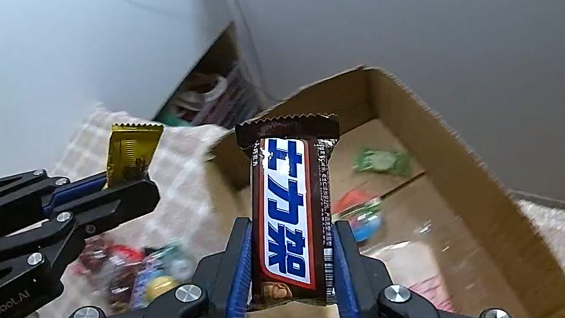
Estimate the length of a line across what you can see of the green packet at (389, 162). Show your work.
True span: about 4.9 cm
Edge pixels: (356, 159), (411, 165)
Span in pixels = sqrt((411 - 356)^2 + (165 - 159)^2) = 55 px
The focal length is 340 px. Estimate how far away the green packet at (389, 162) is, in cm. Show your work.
Depth = focal length * true span / span in pixels = 340 * 4.9 / 55 = 30.3 cm
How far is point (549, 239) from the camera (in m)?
0.20
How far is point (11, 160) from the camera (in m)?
0.39
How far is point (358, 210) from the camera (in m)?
0.25
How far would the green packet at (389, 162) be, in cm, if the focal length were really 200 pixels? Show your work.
Depth = focal length * true span / span in pixels = 200 * 4.9 / 55 = 17.8 cm
